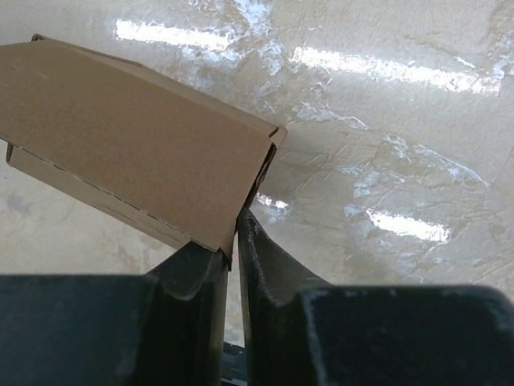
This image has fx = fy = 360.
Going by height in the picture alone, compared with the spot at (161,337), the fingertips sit higher.
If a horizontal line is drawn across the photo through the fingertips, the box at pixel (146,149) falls above it.
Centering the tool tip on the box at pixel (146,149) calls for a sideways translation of 2.9cm to the left.
